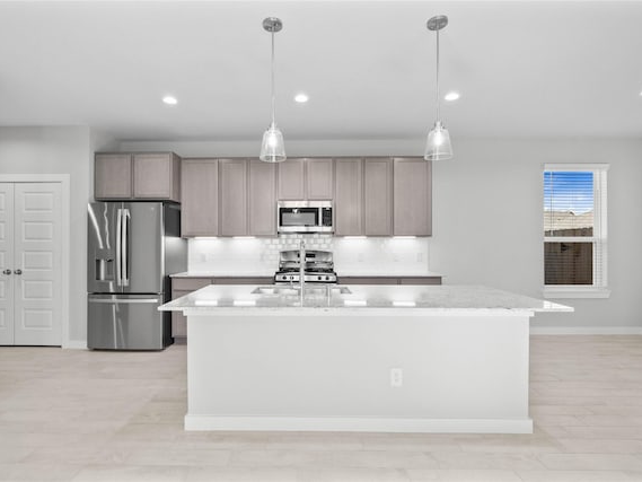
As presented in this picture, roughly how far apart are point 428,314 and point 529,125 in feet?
11.4

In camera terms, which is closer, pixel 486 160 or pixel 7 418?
pixel 7 418

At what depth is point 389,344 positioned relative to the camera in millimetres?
2698

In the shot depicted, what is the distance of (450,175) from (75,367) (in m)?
4.93

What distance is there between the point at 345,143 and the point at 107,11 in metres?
3.47

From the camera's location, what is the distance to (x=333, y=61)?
3.12 meters

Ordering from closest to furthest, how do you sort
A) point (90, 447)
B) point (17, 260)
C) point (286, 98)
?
point (90, 447), point (286, 98), point (17, 260)

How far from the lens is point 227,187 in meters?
5.18

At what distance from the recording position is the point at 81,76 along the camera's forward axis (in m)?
3.34

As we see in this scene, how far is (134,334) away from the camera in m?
4.63

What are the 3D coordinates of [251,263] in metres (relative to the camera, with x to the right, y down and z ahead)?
(-0.94, 0.30, 5.47)

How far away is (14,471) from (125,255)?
2.76 meters

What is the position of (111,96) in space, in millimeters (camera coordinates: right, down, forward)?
(-1990, -1368, 3801)

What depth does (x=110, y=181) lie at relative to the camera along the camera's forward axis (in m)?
4.85

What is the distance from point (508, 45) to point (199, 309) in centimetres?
275

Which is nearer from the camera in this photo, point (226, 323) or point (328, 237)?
point (226, 323)

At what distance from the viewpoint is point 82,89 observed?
11.9ft

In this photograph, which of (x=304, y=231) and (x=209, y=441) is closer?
(x=209, y=441)

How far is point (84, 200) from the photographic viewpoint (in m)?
4.76

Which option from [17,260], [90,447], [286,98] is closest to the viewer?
[90,447]

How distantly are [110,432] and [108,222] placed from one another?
2686 millimetres

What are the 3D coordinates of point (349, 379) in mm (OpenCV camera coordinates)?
(182, 908, 2687)

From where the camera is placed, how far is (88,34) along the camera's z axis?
266 cm
